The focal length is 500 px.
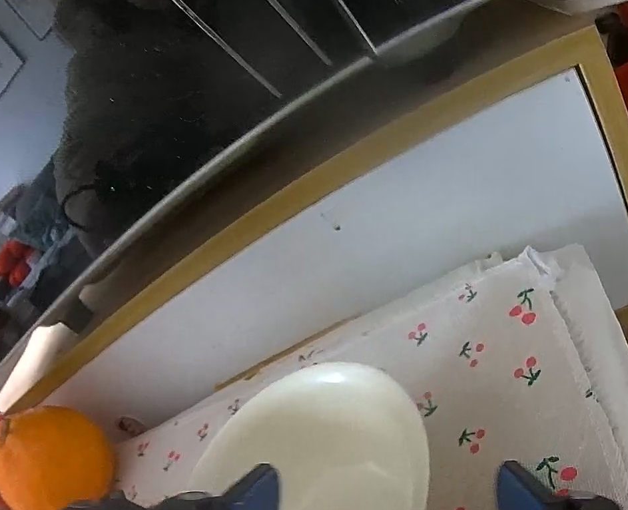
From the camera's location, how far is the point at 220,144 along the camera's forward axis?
196mm

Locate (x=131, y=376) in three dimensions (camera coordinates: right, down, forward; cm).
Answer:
(-13.2, 8.0, 33.1)

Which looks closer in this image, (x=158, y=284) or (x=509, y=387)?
(x=509, y=387)

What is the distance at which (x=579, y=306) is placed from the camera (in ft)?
0.60

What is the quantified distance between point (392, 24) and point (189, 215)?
191mm

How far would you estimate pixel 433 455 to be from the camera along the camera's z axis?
0.577 feet

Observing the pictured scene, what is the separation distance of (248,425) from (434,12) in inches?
6.41

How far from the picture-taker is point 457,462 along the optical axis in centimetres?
16.6

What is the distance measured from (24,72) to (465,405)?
9.476 feet

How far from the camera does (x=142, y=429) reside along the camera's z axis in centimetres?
35.5

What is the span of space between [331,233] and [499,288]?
93 mm

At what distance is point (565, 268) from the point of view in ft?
0.68

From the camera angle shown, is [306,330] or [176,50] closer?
[176,50]

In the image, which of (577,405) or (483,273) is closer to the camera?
(577,405)

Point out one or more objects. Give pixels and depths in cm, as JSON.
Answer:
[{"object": "cream-white round ceramic bowl", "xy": [321, 459], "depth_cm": 16.8}, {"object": "cherry-print cloth", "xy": [521, 359], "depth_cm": 17.9}]

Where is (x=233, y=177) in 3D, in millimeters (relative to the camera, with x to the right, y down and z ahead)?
(-50, -48, 302)

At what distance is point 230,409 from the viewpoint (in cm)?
28.7

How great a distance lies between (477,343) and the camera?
0.20 meters
